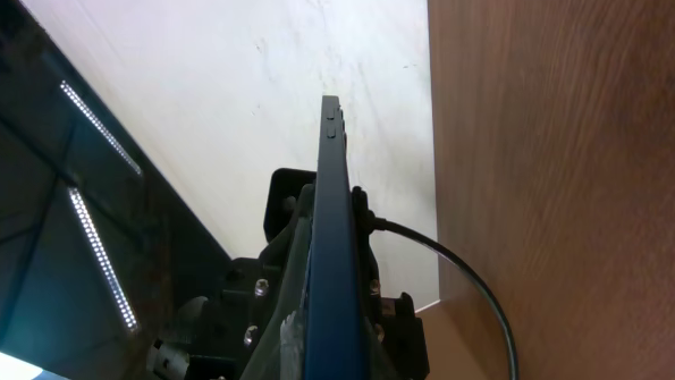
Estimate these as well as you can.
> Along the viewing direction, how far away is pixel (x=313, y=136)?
0.507m
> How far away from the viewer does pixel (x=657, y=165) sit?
0.235m
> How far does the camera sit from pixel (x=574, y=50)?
0.262m
